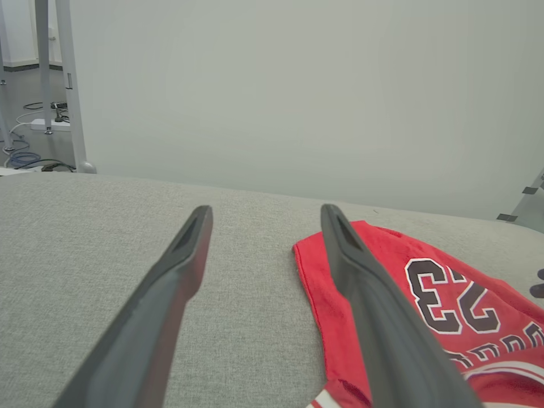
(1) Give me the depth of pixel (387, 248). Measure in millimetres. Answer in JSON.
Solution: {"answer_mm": 339}
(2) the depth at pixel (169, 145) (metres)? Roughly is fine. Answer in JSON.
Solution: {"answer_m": 0.66}
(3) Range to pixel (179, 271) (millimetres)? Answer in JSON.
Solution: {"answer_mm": 75}
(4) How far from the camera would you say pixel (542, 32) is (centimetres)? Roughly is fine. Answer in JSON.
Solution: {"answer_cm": 56}
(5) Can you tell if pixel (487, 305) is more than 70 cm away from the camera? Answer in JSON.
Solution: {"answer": false}
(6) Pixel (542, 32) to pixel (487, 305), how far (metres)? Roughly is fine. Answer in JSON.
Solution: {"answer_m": 0.63}
